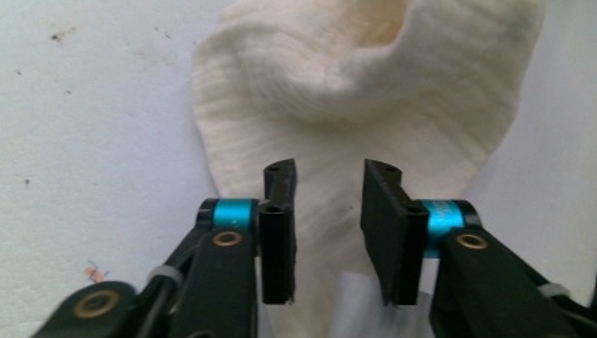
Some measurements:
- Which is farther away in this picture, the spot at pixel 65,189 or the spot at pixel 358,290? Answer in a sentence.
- Of the spot at pixel 65,189 and the spot at pixel 358,290, the more remote from the camera is the spot at pixel 65,189.
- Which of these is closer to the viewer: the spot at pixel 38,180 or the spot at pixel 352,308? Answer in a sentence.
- Comparing how far the spot at pixel 38,180 and the spot at pixel 352,308 are from the camera, the nearer is the spot at pixel 352,308.
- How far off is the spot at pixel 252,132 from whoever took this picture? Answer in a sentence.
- The distance between the lens and the spot at pixel 252,132 is 5.0 inches.
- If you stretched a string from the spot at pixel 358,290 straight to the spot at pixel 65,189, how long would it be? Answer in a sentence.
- The spot at pixel 358,290 and the spot at pixel 65,189 are 4.6 inches apart.
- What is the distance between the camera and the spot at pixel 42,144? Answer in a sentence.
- The camera is separated from the spot at pixel 42,144 by 5.4 inches.
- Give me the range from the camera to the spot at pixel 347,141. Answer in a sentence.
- From the viewpoint of this photo, the spot at pixel 347,141 is 4.9 inches away.
